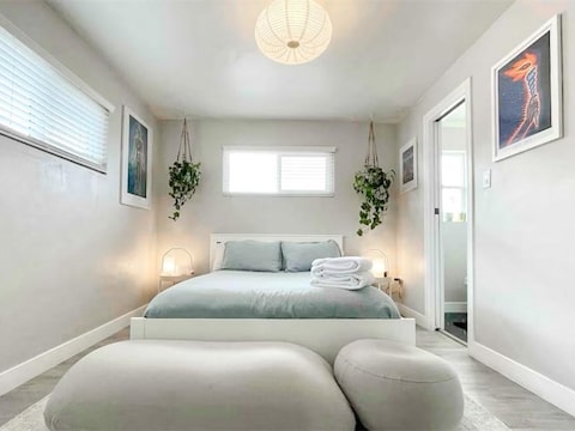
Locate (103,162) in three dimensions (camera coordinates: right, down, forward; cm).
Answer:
(-157, -45, 303)

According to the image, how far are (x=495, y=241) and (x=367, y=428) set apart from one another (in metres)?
1.59

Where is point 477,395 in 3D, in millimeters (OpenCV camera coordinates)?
(1053, 1001, 2010)

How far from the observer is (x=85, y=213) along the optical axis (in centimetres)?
273

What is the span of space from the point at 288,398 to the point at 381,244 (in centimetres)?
329

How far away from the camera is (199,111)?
4225 millimetres

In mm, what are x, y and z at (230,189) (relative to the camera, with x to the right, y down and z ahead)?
(-718, -323, 4492)

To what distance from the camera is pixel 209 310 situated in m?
2.09

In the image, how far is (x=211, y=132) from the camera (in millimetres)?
4496

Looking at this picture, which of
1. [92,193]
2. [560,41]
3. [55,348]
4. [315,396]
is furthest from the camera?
[92,193]

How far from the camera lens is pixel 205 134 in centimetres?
450

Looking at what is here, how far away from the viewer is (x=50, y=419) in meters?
1.40

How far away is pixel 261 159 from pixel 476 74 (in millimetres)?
2529

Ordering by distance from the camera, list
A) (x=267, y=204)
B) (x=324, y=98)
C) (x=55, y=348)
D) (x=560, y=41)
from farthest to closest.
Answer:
(x=267, y=204) → (x=324, y=98) → (x=55, y=348) → (x=560, y=41)

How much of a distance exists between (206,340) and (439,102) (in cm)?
288

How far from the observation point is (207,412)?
4.54 feet

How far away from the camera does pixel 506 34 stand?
2361 mm

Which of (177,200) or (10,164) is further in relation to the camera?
(177,200)

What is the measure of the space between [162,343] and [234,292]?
51cm

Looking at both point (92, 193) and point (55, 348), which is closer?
point (55, 348)

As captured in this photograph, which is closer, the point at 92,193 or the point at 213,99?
the point at 92,193

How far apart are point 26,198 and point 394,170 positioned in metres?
3.82

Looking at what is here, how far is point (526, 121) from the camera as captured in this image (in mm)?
2154
